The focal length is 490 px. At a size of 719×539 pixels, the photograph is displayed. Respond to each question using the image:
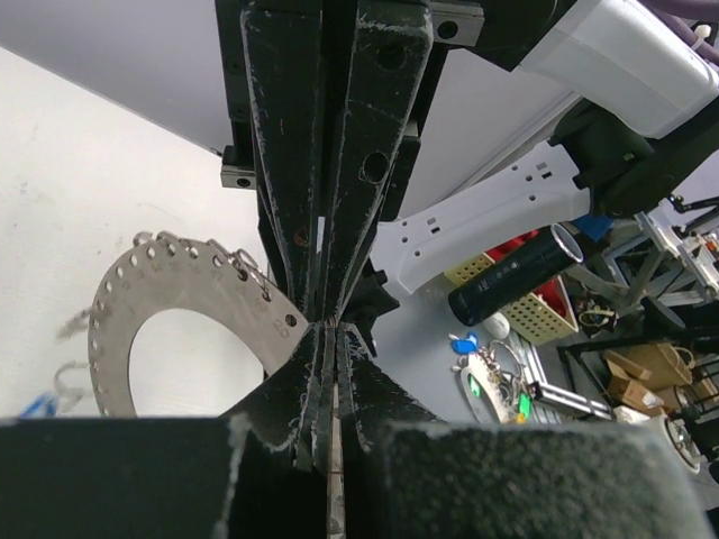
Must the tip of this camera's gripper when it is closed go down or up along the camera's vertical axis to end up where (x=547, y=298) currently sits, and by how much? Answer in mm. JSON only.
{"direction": "down", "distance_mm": 35}

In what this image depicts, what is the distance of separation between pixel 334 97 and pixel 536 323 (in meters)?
0.83

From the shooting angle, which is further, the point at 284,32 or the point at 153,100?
the point at 153,100

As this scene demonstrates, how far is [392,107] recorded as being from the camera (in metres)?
0.14

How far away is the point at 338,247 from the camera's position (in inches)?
6.30

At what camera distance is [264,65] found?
13.6 centimetres

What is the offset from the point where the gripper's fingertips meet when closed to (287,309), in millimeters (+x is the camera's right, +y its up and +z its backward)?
(-18, 6, -17)

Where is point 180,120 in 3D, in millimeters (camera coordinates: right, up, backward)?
(-235, 195, -629)

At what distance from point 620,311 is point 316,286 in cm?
352.5

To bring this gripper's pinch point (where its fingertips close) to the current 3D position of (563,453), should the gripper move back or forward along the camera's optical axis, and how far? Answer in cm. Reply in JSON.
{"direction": "back", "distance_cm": 11.6}

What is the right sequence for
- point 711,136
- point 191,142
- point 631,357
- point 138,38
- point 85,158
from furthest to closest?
point 631,357 → point 191,142 → point 138,38 → point 85,158 → point 711,136

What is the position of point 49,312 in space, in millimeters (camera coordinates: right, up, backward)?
(-255, -36, -389)

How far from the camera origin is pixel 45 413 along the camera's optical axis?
348mm

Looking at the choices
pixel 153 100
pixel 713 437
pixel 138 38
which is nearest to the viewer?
pixel 138 38

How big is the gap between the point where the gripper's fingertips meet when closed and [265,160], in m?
0.06

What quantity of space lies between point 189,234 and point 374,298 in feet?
0.74

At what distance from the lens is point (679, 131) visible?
1.197 feet

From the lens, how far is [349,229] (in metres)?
0.16

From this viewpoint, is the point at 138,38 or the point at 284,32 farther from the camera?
the point at 138,38

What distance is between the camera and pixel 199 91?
60.8 cm

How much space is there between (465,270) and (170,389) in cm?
55.0

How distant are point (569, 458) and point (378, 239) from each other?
438 millimetres

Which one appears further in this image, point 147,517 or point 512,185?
point 512,185

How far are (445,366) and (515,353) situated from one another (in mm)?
213

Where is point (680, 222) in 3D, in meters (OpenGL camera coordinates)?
(1.775, 0.258, -2.750)

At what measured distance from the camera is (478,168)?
80.5 centimetres

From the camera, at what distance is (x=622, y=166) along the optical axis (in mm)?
384
